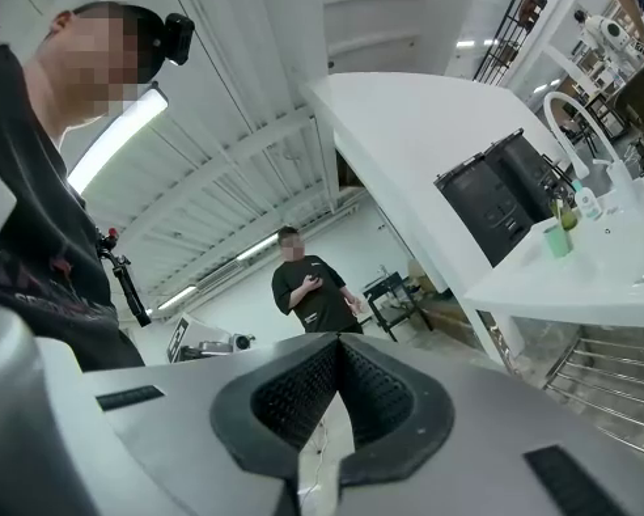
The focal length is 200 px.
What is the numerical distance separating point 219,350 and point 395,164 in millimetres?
1325

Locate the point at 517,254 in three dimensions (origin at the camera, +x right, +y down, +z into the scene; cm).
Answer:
(70.3, 0.5, 52.3)

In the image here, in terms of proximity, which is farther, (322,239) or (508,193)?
(322,239)

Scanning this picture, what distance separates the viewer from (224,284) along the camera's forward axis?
413.1cm

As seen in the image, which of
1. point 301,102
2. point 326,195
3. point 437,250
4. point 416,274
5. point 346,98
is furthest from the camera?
point 326,195

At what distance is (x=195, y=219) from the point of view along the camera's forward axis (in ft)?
8.455

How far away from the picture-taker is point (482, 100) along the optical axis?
75.51 inches

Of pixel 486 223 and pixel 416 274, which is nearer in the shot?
pixel 486 223

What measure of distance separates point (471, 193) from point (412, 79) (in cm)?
245.1

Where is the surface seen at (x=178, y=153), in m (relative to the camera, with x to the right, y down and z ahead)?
(-1.430, -0.979, 1.569)

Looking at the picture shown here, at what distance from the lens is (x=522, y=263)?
18.72 inches

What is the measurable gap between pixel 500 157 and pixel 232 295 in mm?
4946

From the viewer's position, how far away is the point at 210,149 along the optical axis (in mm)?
1742

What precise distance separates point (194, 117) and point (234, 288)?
3475mm

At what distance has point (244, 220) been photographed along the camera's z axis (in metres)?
3.352

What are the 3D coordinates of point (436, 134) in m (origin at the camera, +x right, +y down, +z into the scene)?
(1.333, -1.441, 1.825)

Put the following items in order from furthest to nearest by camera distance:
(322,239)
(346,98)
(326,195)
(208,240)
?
(322,239), (326,195), (208,240), (346,98)

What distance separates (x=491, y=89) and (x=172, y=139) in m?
4.713

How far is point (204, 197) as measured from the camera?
231.3 centimetres

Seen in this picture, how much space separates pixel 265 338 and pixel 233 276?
57.18 inches

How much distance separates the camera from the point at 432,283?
2.158m

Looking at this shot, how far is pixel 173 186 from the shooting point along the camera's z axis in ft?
6.132

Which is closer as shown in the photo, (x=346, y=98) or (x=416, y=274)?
(x=346, y=98)
